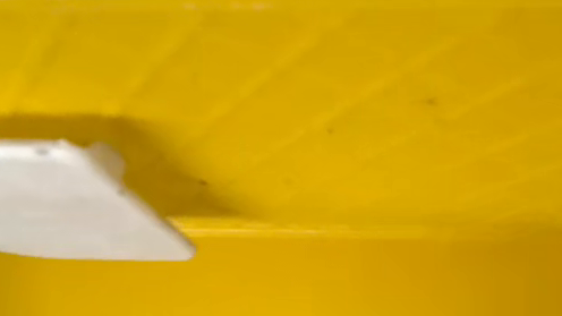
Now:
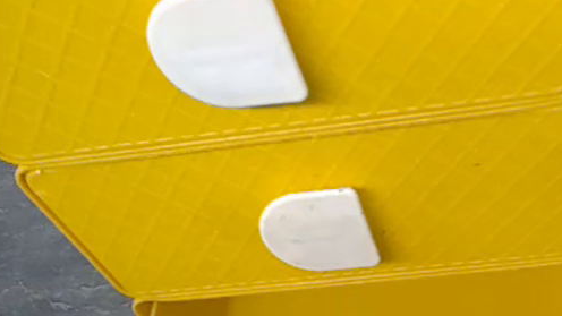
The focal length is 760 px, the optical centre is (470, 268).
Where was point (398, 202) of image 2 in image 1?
[229, 140]
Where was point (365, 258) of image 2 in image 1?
[160, 249]
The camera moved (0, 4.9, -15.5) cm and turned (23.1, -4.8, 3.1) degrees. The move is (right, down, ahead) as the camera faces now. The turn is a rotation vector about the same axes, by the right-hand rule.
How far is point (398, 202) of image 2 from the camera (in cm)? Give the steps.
Same point in image 1: (229, 140)
Lens distortion: small, but non-square pixels can throw off triangulation
Depth ≈ 25.5 cm
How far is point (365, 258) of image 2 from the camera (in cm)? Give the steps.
Same point in image 1: (160, 249)
Lens distortion: small
Corrected for the turn = (160, 249) rotated by (-23.1, 4.8, -3.1) degrees = (220, 582)
Parallax in y = 582 - 258 = 324 px
Pixels from centre = 582 - 268 = 314 px
Depth = (focal length * move down - pixels from centre * move ahead) / parallax = (760 * 4.9 - 314 * (-15.5)) / 324 = (3724 - (-4867)) / 324 = 8591 / 324 = 26.5 cm
